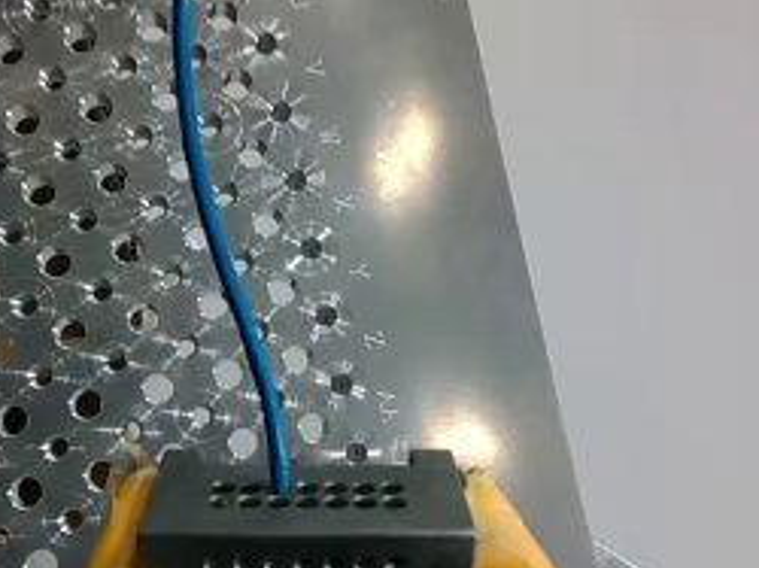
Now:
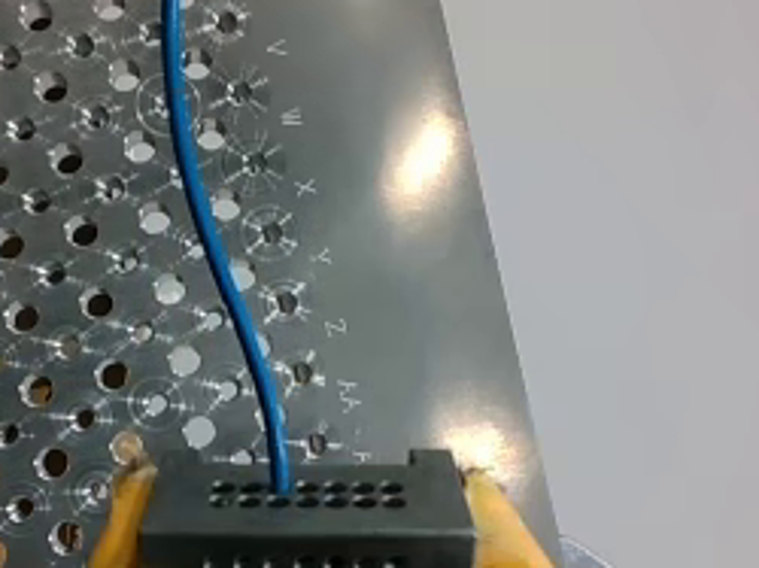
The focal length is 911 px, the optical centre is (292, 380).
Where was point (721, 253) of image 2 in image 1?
[741, 263]
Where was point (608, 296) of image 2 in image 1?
[634, 305]
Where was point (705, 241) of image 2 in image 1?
[726, 252]
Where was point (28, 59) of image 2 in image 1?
[72, 77]
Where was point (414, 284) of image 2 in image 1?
[449, 296]
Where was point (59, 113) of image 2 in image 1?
[103, 131]
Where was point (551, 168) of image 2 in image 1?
[578, 182]
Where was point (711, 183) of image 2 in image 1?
[732, 196]
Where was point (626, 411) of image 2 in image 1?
[652, 417]
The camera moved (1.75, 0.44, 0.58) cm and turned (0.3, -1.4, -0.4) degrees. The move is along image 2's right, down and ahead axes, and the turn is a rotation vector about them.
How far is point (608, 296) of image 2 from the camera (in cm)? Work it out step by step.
In image 1: (634, 305)
Lens distortion: small
Without the rotation = (634, 305) rotated by (-0.3, 1.4, 0.4) degrees = (660, 312)
Parallax in x = 660 - 608 = 52 px
Pixels from centre = 660 - 292 = 368 px
Depth = (focal length × move right - pixels from centre × move ahead) / parallax = (911 × 1.75 - 368 × 0.58) / 52 = (1594.25 - 213.44) / 52 = 1380.81 / 52 = 26.6 cm
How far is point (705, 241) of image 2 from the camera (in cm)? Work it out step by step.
In image 1: (726, 252)
Lens distortion: small
Without the rotation = (726, 252) rotated by (-0.3, 1.4, 0.4) degrees = (754, 258)
Parallax in x = 754 - 705 = 49 px
Pixels from centre = 754 - 292 = 462 px
Depth = (focal length × move right - pixels from centre × move ahead) / parallax = (911 × 1.75 - 462 × 0.58) / 49 = (1594.25 - 267.96) / 49 = 1326.29 / 49 = 27.1 cm
